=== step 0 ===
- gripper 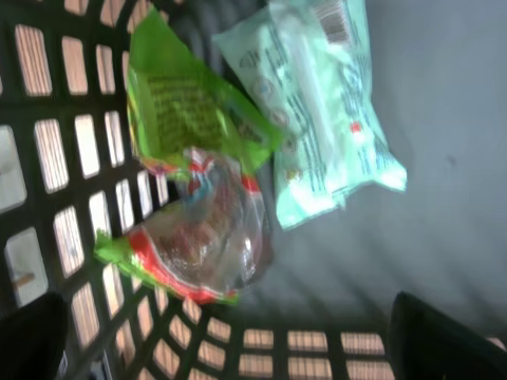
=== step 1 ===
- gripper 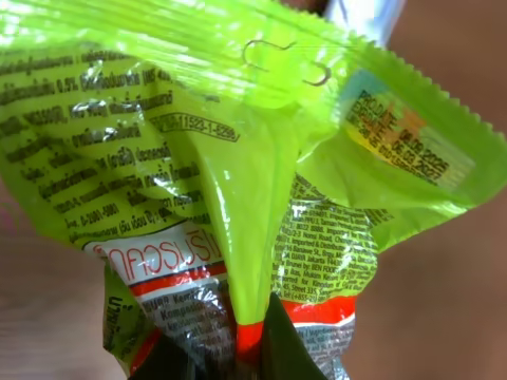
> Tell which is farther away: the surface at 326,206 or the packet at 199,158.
The surface at 326,206.
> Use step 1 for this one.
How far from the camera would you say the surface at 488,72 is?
0.68 m.
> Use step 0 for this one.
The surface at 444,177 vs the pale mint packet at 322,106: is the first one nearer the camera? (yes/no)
No.
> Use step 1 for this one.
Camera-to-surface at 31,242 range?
0.36 m.
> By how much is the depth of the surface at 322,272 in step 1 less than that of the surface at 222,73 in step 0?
0.12 m.
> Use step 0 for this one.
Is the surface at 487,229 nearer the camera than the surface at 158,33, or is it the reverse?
The surface at 158,33.
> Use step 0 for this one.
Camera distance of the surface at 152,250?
0.16 m.
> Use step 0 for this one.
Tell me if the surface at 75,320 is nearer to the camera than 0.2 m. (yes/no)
Yes.
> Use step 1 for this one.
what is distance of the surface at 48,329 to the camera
0.36 m.
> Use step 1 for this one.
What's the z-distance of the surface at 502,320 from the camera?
0.67 m.
